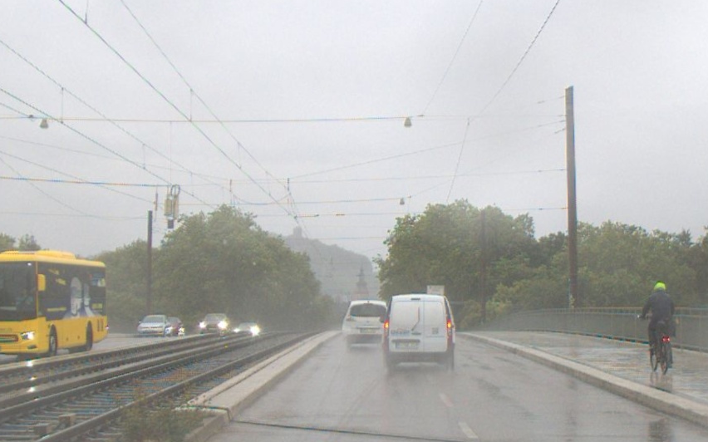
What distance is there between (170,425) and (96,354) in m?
28.8

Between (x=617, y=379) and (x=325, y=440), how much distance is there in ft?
38.5

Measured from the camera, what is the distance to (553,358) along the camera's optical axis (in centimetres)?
3644

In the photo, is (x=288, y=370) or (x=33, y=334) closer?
(x=288, y=370)

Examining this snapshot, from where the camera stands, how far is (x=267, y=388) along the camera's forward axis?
24774 millimetres

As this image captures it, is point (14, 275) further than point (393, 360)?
Yes

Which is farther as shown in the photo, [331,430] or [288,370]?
[288,370]

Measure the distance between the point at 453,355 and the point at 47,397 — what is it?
37.7 ft

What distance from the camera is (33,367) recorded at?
33610 mm

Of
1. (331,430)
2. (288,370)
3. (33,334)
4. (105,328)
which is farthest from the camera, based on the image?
(105,328)

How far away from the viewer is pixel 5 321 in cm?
4009

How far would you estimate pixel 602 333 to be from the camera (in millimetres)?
54578

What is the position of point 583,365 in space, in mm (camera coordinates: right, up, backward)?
(5469, -3296, -31669)

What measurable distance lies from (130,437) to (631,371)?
17108 mm

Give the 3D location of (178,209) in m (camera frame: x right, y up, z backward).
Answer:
(-8.60, 0.50, -66.27)

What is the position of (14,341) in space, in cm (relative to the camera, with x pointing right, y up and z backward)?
(-1004, -340, -4000)

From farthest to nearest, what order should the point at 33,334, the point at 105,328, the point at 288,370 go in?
1. the point at 105,328
2. the point at 33,334
3. the point at 288,370

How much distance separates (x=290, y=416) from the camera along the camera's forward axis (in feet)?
64.1

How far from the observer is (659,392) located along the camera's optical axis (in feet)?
74.1

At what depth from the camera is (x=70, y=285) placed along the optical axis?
4340 cm

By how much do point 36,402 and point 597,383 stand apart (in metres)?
11.6

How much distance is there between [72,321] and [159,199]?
22664 millimetres

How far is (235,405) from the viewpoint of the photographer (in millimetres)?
19705
